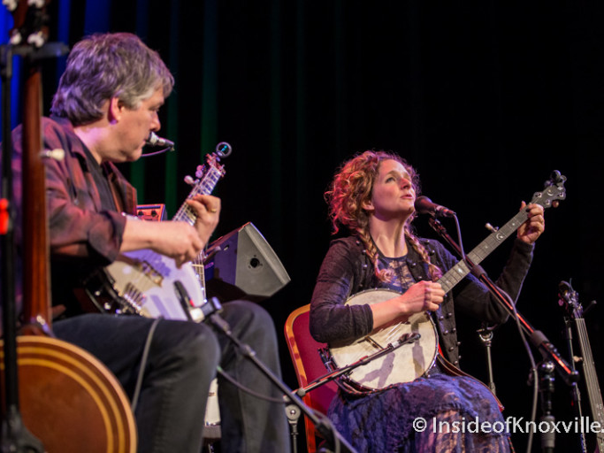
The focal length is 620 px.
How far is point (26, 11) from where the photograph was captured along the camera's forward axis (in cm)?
152

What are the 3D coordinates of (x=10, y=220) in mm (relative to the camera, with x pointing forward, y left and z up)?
(1392, 649, 13)

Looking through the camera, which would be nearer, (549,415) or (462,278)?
(549,415)

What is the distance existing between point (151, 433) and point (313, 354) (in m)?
1.97

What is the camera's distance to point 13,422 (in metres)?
1.32

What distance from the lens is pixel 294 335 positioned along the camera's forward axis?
3.50m

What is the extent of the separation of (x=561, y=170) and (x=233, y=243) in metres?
2.69

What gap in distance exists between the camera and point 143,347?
1617 mm

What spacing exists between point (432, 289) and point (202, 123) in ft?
6.67

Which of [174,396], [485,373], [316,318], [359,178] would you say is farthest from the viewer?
[485,373]

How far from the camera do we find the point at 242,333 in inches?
74.2

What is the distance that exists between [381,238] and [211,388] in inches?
50.8

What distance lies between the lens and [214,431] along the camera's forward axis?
2.61m

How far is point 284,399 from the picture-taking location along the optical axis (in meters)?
1.84

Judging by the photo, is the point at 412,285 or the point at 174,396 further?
the point at 412,285

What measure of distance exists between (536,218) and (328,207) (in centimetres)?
157

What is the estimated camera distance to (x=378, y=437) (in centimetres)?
277

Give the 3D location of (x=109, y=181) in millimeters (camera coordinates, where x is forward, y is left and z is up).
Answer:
(2200, 679, 157)

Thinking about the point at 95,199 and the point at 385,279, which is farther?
the point at 385,279

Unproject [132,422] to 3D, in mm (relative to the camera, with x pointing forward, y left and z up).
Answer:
(1388, 378, -436)

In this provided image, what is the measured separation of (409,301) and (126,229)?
65.9 inches

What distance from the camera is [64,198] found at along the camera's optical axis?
5.47 ft

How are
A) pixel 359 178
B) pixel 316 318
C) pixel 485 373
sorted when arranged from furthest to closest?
1. pixel 485 373
2. pixel 359 178
3. pixel 316 318
